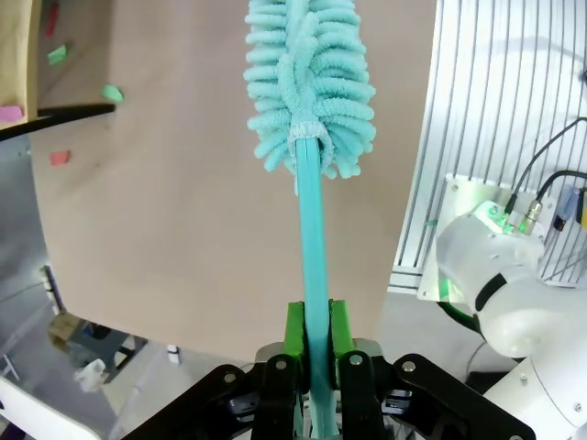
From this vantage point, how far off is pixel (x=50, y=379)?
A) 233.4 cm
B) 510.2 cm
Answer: A)
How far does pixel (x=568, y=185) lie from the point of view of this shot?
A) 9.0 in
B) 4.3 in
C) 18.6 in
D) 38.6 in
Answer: C)
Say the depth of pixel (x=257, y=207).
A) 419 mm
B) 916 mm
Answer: A)
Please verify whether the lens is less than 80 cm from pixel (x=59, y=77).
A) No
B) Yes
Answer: B)
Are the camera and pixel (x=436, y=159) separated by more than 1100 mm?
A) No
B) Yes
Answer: A)
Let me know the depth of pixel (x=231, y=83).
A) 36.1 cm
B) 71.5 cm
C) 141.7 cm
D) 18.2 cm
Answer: A)
